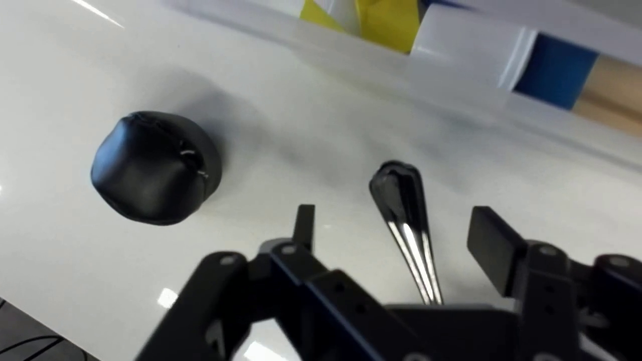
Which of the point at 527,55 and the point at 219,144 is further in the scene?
the point at 219,144

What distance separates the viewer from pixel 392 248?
204 mm

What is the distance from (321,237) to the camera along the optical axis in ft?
0.68

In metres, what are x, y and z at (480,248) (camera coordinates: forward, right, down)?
(0.153, 0.065, 0.028)

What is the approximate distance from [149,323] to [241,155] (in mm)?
115

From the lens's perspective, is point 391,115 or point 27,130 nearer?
point 391,115

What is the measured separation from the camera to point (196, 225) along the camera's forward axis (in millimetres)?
216

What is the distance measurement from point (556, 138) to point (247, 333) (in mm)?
181

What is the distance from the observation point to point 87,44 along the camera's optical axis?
0.730 ft

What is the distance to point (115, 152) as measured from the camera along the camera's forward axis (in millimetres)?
168

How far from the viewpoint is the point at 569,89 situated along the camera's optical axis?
0.17 m

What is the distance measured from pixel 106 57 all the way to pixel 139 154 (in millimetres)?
95

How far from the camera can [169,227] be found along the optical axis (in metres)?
0.22

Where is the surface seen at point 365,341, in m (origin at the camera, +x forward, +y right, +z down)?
(0.074, 0.008, 0.032)

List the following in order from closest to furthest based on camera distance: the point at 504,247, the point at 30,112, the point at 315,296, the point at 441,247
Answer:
the point at 315,296, the point at 504,247, the point at 441,247, the point at 30,112

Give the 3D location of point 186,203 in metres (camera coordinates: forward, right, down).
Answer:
(0.177, -0.066, 0.010)

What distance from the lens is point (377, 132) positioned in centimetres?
20.5

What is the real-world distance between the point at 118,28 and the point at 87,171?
0.288 ft

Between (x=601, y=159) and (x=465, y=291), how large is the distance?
99 mm

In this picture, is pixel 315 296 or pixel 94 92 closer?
pixel 315 296

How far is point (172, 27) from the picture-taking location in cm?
21.7

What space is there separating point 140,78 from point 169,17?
0.04 metres

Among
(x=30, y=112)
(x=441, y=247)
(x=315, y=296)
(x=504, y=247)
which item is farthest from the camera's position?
(x=30, y=112)
